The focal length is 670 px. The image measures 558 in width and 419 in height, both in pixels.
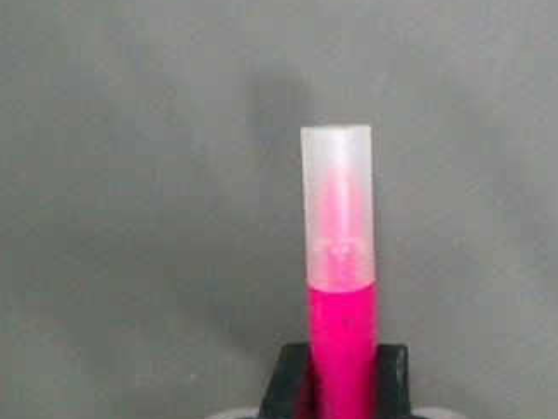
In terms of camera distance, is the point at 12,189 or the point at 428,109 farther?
the point at 12,189

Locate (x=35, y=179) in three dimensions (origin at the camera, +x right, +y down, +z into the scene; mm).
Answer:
(-64, -9, 190)

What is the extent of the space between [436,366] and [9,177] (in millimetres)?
126

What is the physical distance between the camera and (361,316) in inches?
5.77

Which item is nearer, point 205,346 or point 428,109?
point 428,109

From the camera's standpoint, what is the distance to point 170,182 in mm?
184

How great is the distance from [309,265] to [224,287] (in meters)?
0.04

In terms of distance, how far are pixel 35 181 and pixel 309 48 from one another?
0.269 feet

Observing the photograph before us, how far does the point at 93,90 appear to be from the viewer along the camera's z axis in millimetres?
184

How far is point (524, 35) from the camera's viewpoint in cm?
16.2

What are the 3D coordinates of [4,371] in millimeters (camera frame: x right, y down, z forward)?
(-74, 44, 201)

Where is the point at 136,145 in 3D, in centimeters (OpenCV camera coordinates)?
(-3.7, -1.7, 18.4)

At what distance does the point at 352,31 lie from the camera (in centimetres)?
17.0

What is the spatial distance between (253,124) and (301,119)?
0.042 ft

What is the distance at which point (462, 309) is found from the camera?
176 millimetres

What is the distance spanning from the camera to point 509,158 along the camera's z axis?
168mm

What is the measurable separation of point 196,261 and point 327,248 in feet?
0.17

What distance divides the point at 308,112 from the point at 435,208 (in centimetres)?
4.2

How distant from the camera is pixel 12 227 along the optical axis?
194 mm

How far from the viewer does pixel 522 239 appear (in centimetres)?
17.1
